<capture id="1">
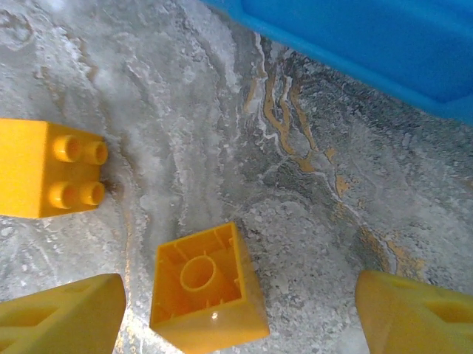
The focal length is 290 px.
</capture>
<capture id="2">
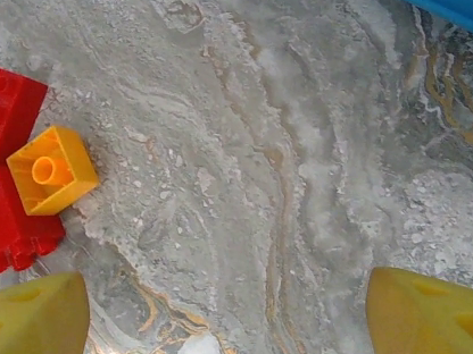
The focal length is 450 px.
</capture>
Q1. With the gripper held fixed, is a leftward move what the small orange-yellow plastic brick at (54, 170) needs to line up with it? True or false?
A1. False

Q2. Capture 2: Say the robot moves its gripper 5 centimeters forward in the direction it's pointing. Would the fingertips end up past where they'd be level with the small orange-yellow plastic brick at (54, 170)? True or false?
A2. False

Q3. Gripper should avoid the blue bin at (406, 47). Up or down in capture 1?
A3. down

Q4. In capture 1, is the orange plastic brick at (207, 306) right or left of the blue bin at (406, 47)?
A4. left

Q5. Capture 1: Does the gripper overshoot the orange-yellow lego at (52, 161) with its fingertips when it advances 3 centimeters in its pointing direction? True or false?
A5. True

